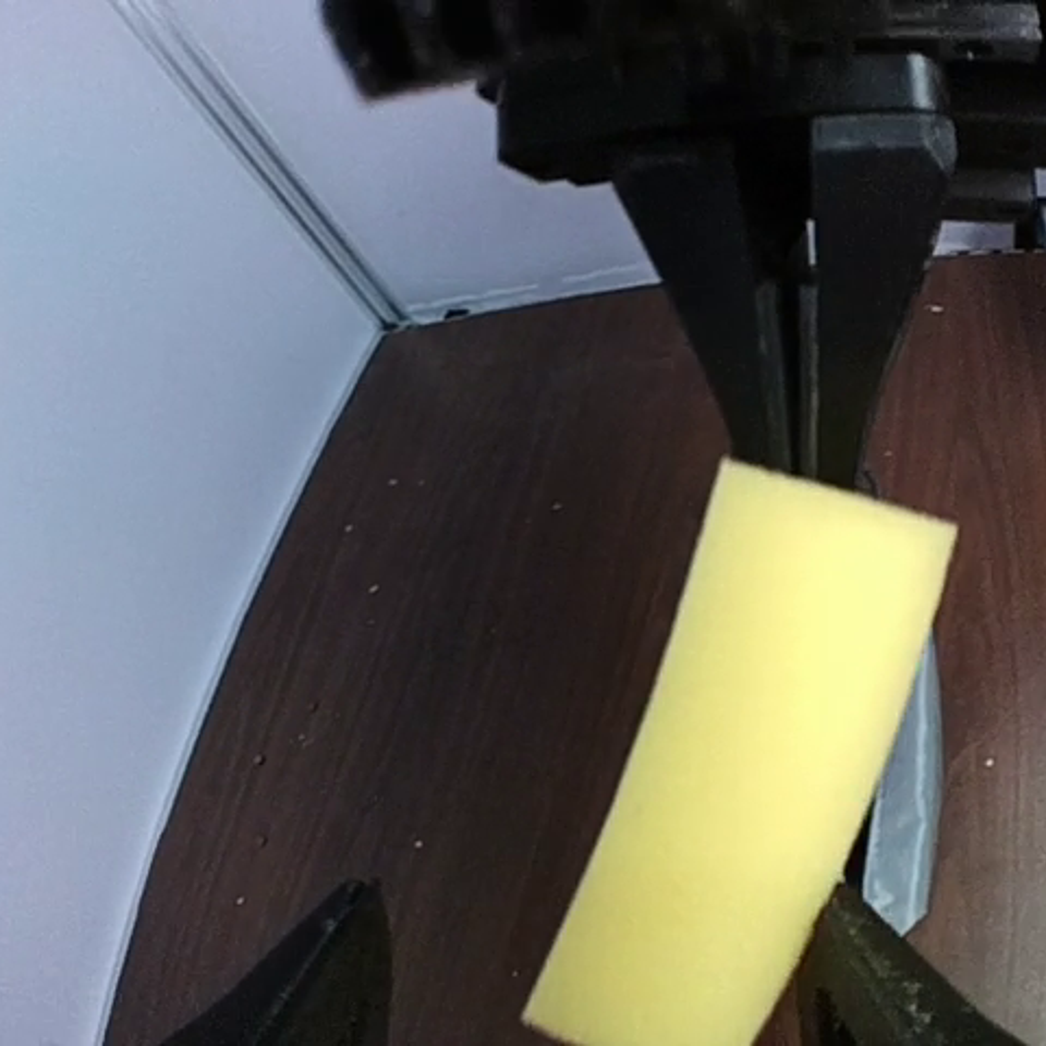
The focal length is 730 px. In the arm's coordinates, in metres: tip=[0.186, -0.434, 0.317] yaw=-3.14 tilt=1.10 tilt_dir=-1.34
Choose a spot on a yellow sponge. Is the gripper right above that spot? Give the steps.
Yellow sponge: at (807, 611)
Spot straight below the gripper: (593, 925)
Error right in the picture: about 0.036 m
Error up in the picture: about 0.031 m
Picture right, in the arm's axes = (cos(yaw), sin(yaw)) = (cos(-3.14), sin(-3.14)) = (-1.000, -0.002)
Picture up, in the arm's axes = (-sin(yaw), cos(yaw)) = (0.002, -1.000)
Move = error right * picture right + error up * picture up = 0.036 * (-1.000, -0.002) + 0.031 * (0.002, -1.000) = (-0.036, -0.031) m
Goal = tip + move = (0.186, -0.434) + (-0.036, -0.031) = (0.150, -0.465) m
Length of the move = sqrt((-0.036)^2 + (-0.031)^2) = 0.048 m
Lined up (within 0.02 m)? 0.048 >= 0.02, so no
